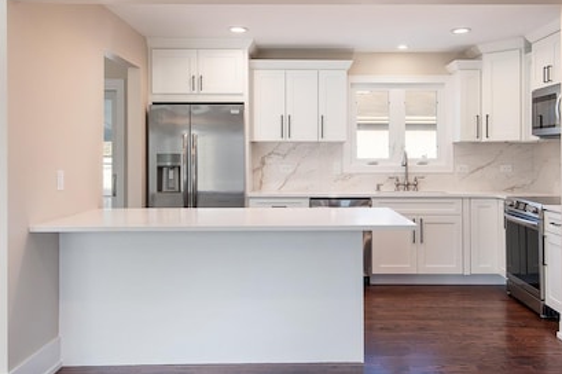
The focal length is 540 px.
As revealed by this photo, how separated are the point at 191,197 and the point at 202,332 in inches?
64.8

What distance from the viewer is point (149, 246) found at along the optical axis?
3263 millimetres

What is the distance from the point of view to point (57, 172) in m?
3.20

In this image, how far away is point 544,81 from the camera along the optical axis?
4229 millimetres

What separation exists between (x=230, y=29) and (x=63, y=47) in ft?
5.30

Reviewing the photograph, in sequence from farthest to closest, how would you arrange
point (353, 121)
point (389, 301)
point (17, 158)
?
point (353, 121) → point (389, 301) → point (17, 158)

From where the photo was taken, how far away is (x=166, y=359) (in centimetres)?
330

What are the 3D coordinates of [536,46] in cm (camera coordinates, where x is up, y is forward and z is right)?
(120, 439, 218)

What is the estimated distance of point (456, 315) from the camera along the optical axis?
4098 millimetres

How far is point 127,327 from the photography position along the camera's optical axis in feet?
10.8

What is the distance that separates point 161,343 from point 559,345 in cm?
252

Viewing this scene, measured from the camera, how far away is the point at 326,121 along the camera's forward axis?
16.8ft

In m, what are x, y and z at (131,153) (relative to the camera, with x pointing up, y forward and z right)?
(0.30, 4.72, -1.30)

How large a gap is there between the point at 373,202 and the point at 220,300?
214 centimetres

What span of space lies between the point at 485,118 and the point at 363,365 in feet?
9.47

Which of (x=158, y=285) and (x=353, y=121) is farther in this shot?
(x=353, y=121)

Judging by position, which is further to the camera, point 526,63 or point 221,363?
point 526,63

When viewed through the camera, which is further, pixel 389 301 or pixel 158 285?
pixel 389 301

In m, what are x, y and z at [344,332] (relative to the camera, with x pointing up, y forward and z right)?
(-0.87, 3.26, 0.38)

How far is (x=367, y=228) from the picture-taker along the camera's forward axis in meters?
2.85

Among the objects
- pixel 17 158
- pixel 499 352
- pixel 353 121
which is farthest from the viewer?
pixel 353 121

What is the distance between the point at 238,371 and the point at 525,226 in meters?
2.53

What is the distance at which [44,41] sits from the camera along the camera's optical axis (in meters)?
3.02
